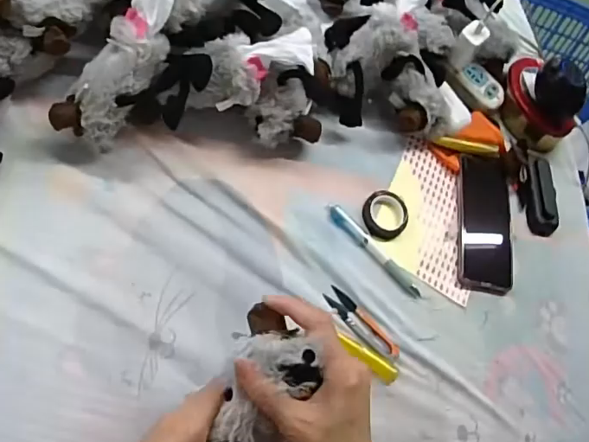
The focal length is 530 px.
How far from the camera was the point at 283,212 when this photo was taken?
0.566 m

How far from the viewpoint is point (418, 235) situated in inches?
24.04

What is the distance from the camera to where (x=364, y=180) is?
620 mm

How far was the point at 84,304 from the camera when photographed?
462 mm

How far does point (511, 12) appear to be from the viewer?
83.0 centimetres

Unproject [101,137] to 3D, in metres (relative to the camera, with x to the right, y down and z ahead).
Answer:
(-0.189, -0.082, 0.492)

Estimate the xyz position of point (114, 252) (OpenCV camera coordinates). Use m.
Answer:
(-0.172, 0.032, 0.493)

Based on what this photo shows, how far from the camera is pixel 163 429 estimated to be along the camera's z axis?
350 millimetres

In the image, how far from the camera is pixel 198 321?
1.603 feet

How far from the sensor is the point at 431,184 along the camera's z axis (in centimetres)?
65.0

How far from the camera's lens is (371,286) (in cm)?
56.2

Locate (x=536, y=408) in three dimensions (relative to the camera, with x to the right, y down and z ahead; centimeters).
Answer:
(31.0, 22.4, 56.8)
